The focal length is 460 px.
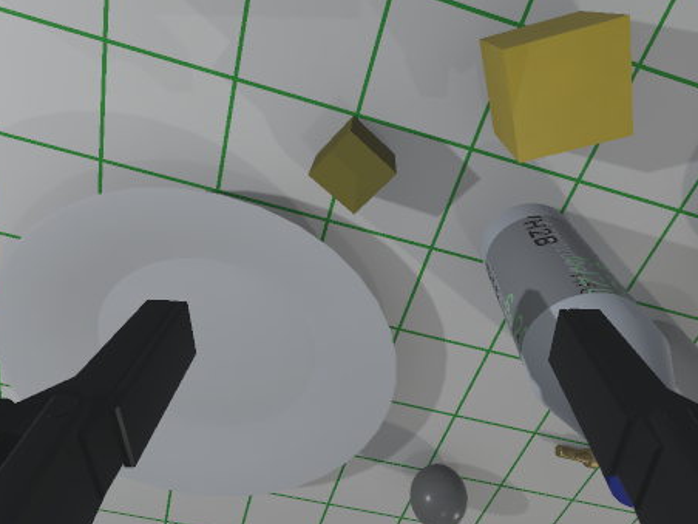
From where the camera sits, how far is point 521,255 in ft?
0.67

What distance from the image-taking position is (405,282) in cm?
26.5

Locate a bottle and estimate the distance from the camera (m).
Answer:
(552, 280), 0.179 m

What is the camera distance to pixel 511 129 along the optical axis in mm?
176

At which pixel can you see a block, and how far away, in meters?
(559,84), 0.162 meters

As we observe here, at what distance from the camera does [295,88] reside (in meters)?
0.21

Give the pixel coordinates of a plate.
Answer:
[254,323]

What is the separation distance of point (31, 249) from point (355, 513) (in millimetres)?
297

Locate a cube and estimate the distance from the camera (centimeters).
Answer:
(354, 166), 20.1 centimeters

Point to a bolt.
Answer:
(576, 455)

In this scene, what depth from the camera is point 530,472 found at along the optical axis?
1.135 feet

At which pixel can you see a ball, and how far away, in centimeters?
(439, 496), 31.4 centimeters

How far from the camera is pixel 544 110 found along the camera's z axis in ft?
0.55

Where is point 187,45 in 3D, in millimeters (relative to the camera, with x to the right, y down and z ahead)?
(-73, -99, 205)

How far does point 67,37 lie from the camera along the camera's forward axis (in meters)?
0.21

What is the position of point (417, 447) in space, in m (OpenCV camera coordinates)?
(0.050, 0.130, 0.338)

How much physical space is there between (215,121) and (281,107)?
0.111ft

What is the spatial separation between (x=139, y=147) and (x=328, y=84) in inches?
3.97

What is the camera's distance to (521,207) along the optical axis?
233 mm
